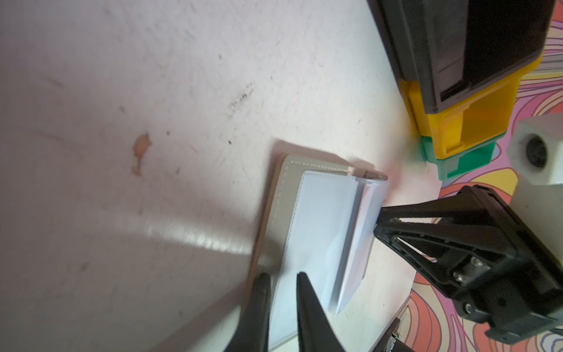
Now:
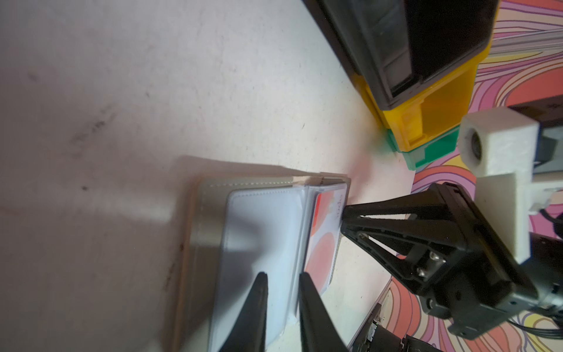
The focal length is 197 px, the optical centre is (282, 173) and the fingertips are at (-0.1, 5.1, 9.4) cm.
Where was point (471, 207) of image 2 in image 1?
[509, 212]
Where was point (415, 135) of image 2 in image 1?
[453, 143]
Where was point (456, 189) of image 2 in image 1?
[490, 193]
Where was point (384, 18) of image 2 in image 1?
[446, 28]
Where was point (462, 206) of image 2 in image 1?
[501, 212]
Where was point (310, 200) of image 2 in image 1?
[359, 191]
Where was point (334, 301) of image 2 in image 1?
[362, 299]
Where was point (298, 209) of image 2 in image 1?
[350, 197]
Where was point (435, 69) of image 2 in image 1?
[483, 77]
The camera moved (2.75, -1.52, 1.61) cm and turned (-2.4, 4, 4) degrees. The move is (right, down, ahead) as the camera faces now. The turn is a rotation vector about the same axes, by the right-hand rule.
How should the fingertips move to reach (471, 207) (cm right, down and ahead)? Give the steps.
In image 1: (509, 212)
Lens distortion: small
Corrected for the turn = (509, 212) rotated by (2.4, -4, -4) degrees = (480, 187)
Disparity in y = 187 - 207 = -20 px
Pixels from centre = 187 - 173 = 14 px
Depth = (focal length * move down - pixels from centre * move ahead) / disparity = (197 * (-1.52) - 14 * 1.61) / (-20) = (-299.44 - 22.54) / (-20) = -321.98 / (-20) = 16.1 cm
Right of the camera ≈ 15.5 cm
Down from the camera ≈ 2.6 cm
Offset = (right, down, depth) - fingertips = (15.5, 2.6, 16.1) - (-0.1, 5.1, 9.4) = (15.6, -2.5, 6.7) cm
Between the fingers? no
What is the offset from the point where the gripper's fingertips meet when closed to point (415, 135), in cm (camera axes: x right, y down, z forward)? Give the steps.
In image 1: (453, 143)
Lens distortion: small
Corrected for the turn = (453, 143) rotated by (2.4, -4, -4) degrees = (429, 126)
Disparity in x = 429 - 415 = 14 px
Pixels from centre = 429 - 282 = 147 px
Depth = (focal length * move right - pixels from centre * move ahead) / disparity = (197 * 2.75 - 147 * 1.61) / 14 = (541.75 - 236.67) / 14 = 305.08 / 14 = 21.8 cm
Right of the camera ≈ 14.7 cm
Down from the camera ≈ -3.9 cm
Offset = (right, down, depth) - fingertips = (14.7, -3.9, 21.8) - (-0.1, 5.1, 9.4) = (14.8, -9.0, 12.4) cm
Between the fingers? no
